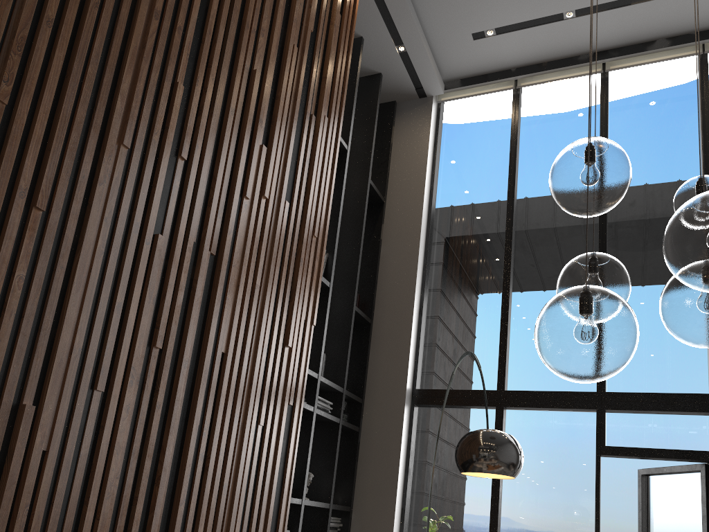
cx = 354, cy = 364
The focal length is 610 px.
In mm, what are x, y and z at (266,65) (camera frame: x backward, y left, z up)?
(-4036, 583, 1992)

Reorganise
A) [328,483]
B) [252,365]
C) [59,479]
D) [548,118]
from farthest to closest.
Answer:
1. [548,118]
2. [328,483]
3. [252,365]
4. [59,479]

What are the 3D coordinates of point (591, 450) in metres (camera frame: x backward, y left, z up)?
(-5.22, -2.04, -0.74)

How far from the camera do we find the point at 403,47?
6000 mm

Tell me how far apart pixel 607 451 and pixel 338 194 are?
3223 millimetres

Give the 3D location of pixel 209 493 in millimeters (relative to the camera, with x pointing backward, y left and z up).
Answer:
(-3501, 838, -744)

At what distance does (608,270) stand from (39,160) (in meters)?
2.25

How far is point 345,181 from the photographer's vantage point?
552cm

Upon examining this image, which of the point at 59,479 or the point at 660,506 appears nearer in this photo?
the point at 59,479

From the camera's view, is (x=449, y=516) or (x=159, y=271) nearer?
(x=159, y=271)

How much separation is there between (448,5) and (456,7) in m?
0.08

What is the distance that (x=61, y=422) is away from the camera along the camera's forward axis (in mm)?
2566

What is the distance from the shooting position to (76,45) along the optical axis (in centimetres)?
264

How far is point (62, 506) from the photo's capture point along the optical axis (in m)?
2.59

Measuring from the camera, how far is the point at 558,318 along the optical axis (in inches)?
55.6

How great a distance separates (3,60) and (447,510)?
465cm

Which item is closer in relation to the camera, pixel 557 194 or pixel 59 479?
pixel 557 194

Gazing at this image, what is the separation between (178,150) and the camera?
3.26 metres

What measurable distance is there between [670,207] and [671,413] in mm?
1913

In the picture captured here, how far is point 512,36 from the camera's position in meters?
5.94

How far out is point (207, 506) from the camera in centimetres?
348

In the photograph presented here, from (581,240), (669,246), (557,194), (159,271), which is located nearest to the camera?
(669,246)

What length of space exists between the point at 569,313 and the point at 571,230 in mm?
4853
